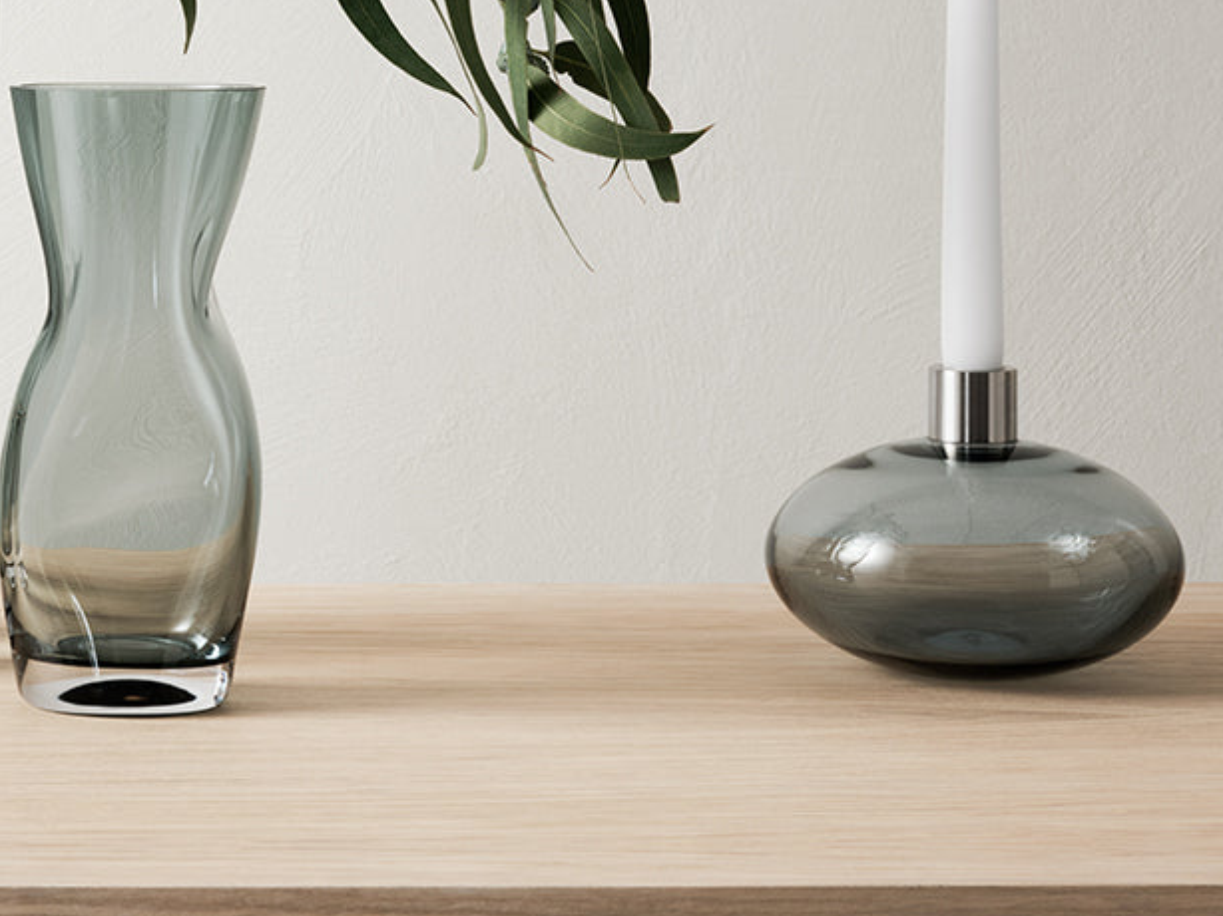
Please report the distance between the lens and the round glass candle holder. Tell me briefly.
42.6 in or so.

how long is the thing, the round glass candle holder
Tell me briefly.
5.0 in, roughly.

